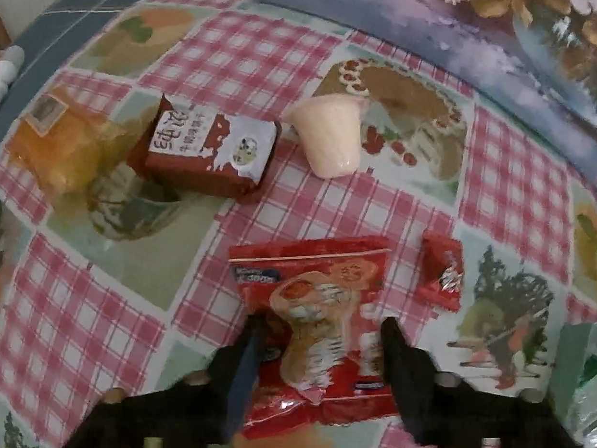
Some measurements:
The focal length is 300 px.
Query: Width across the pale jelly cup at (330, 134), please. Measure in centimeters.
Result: About 4 centimeters.
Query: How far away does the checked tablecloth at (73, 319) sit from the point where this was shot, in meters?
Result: Estimated at 0.12 meters.
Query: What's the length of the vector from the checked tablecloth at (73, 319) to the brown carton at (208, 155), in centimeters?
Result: Around 12 centimeters, point to point.
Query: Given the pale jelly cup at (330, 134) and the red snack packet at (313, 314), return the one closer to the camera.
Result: The nearer one is the red snack packet.
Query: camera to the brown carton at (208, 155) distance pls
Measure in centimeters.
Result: Around 13 centimeters.
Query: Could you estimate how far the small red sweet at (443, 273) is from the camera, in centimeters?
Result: Estimated at 15 centimeters.
